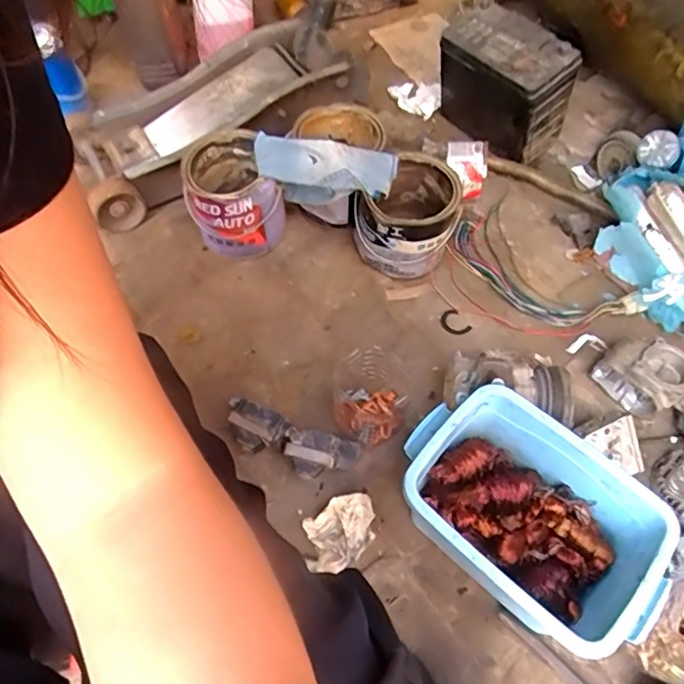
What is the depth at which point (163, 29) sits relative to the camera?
3.747ft

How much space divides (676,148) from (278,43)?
76.5cm

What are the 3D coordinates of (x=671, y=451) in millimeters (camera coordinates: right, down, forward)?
(484, 161, 789)

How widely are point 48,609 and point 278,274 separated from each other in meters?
0.70

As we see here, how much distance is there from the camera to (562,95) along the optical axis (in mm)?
1020

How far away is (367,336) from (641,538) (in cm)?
48.0

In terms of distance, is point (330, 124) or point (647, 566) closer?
point (647, 566)

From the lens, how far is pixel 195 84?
3.614 feet

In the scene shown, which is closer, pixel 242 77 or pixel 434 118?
pixel 242 77

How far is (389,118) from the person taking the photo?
3.924 ft

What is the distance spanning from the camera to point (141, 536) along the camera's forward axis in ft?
0.74

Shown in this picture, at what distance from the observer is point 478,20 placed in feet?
3.27

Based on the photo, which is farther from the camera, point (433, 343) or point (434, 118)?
point (434, 118)

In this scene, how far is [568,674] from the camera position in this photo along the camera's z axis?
2.119 feet

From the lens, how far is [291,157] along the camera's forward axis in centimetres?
88.0

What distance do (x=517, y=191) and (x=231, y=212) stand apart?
0.58m

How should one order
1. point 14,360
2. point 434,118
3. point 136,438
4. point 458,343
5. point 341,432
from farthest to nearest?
point 434,118
point 458,343
point 341,432
point 136,438
point 14,360

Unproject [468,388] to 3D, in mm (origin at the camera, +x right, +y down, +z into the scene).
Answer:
(170, 62, 723)

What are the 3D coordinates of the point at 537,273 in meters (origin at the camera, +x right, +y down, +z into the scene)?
(0.360, -0.126, 0.990)

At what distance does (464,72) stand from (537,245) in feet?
1.17

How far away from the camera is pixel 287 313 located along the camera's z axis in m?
0.93

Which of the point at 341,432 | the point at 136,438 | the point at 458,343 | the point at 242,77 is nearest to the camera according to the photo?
the point at 136,438

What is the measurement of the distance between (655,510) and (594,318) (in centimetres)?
39.5
